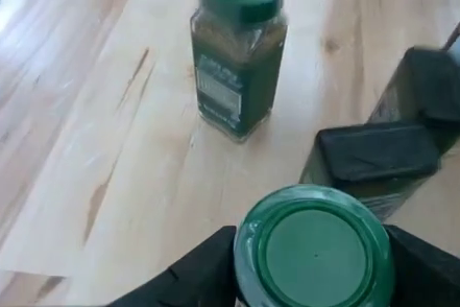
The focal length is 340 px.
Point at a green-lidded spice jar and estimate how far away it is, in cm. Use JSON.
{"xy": [313, 260], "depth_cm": 8.7}
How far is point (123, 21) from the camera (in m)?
0.291
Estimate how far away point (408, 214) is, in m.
0.237
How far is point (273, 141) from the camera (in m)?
0.251
